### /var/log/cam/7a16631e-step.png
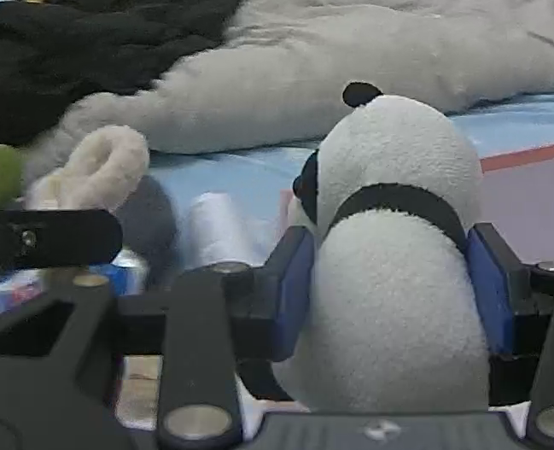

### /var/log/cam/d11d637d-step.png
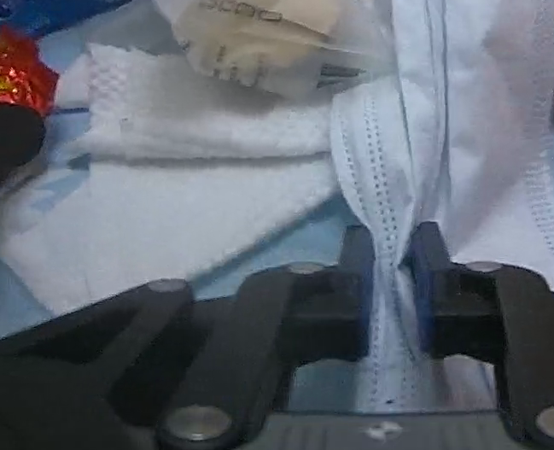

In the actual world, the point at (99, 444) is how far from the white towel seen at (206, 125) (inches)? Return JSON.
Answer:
{"answer_in": 5.9}
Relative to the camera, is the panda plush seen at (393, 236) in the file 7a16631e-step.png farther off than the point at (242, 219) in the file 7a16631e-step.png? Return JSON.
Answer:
{"answer": false}
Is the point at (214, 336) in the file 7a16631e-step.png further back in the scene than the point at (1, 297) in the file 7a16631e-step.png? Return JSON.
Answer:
{"answer": false}
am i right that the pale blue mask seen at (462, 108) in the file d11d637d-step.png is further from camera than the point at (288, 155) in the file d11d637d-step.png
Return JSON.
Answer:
{"answer": false}
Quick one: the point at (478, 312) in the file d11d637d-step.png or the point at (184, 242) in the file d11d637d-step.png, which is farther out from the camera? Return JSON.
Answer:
{"answer": "point at (184, 242) in the file d11d637d-step.png"}
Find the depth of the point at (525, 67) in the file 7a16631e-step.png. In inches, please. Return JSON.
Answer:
{"answer_in": 27.7}
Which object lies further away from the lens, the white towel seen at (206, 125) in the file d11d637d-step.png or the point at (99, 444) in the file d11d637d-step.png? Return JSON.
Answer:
{"answer": "white towel seen at (206, 125) in the file d11d637d-step.png"}
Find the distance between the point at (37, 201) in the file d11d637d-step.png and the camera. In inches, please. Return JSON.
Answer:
{"answer_in": 7.7}
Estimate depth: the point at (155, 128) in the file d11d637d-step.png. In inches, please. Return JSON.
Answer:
{"answer_in": 7.9}
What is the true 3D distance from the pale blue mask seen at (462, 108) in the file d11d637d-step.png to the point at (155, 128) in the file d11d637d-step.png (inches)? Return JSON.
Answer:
{"answer_in": 3.9}
